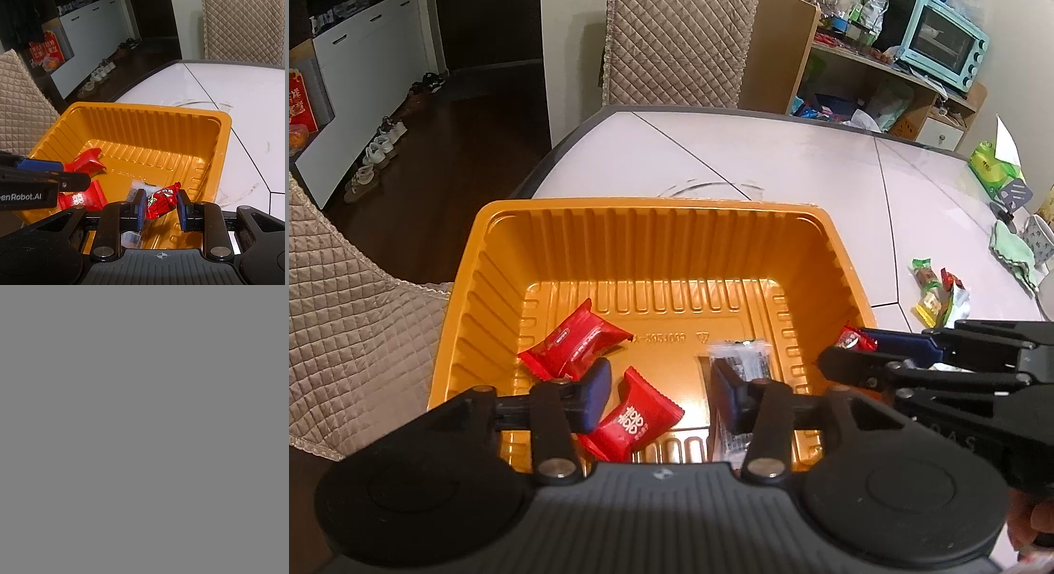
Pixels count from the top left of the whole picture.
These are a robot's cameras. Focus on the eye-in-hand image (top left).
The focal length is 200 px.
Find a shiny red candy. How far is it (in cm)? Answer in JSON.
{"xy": [162, 200], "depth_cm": 13.7}
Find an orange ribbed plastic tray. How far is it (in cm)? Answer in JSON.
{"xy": [188, 121], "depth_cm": 25.3}
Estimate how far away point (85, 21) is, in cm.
187.0
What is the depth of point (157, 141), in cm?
29.4
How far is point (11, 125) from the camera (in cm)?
63.7
